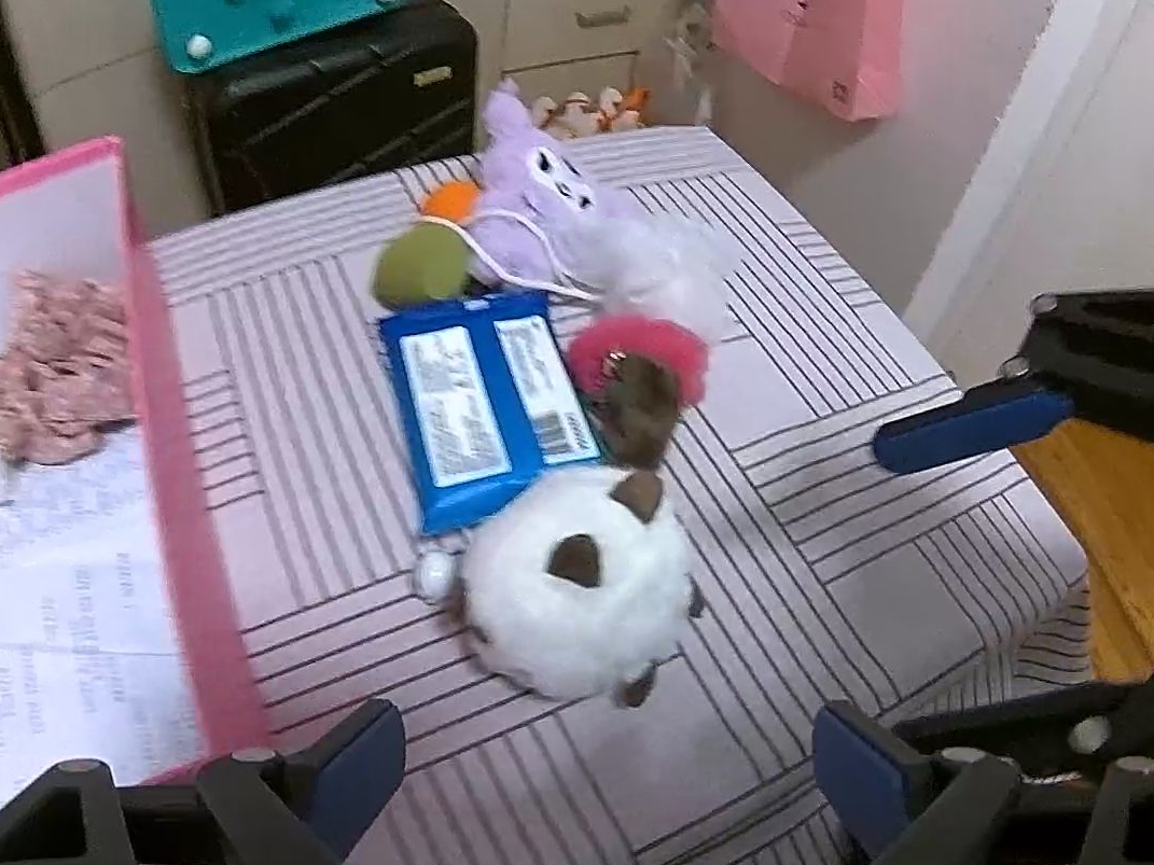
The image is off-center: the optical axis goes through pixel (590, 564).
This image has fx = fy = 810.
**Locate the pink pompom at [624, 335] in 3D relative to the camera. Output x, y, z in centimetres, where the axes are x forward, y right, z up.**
(33.0, 1.1, 8.1)

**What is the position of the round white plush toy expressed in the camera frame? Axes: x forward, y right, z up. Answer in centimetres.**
(23.9, -0.6, -1.6)

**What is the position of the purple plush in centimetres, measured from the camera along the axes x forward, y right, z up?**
(36.9, -3.1, 17.2)

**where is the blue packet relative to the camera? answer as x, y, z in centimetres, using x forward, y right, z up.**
(33.2, -4.7, 5.7)

